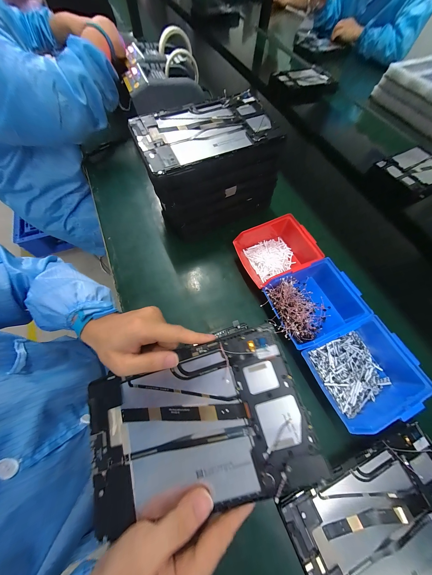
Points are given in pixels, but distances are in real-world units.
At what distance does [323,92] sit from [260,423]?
1057 millimetres

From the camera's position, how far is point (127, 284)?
0.383m

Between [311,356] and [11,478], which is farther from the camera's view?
[311,356]

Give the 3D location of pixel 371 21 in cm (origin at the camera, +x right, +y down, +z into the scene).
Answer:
(64.7, -110.9, 76.6)

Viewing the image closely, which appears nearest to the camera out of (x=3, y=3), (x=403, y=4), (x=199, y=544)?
(x=199, y=544)

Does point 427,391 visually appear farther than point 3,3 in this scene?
No

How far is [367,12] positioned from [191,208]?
1.377 metres

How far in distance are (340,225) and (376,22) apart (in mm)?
1110

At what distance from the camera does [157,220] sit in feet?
1.469

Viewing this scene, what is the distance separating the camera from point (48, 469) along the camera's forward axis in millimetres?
208

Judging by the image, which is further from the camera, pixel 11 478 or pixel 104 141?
pixel 104 141

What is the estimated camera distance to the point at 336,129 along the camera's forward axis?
1.031 meters

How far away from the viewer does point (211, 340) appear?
22.5cm

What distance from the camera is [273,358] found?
20.5 centimetres

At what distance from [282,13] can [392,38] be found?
2.334ft

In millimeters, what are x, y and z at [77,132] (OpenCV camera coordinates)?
(-357, -401, 474)

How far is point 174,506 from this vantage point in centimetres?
17.5

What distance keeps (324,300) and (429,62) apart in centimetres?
95.5

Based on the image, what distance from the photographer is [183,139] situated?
1.029 feet

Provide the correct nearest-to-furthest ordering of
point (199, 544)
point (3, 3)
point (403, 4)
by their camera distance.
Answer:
point (199, 544)
point (3, 3)
point (403, 4)

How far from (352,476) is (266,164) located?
1.670 feet

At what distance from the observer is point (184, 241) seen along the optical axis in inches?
17.04

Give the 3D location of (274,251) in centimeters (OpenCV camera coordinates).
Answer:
(12.7, -7.8, 39.9)
